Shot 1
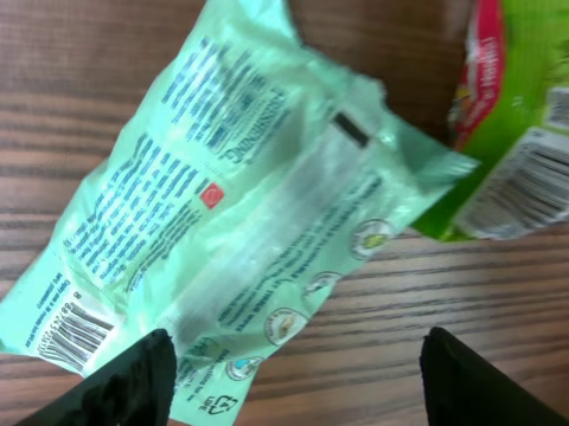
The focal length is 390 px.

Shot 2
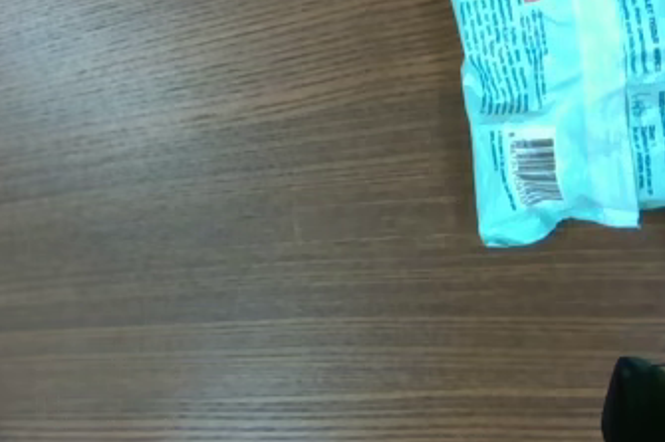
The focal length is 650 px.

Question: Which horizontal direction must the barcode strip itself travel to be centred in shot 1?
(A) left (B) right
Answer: B

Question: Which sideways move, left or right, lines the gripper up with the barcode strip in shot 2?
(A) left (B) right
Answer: B

